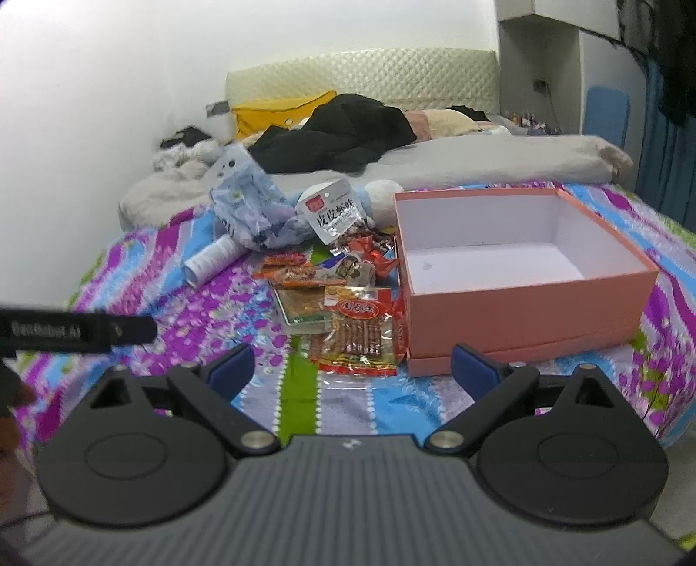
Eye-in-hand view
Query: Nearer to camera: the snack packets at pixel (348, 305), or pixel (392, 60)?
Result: The snack packets at pixel (348, 305)
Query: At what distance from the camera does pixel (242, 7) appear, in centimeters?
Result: 151.3 centimeters
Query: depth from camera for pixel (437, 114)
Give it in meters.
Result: 1.267 meters
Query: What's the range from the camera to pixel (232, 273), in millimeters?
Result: 600 millimeters
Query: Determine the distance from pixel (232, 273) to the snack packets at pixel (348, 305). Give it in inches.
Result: 11.1 inches
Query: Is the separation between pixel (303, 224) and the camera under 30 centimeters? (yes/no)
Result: No
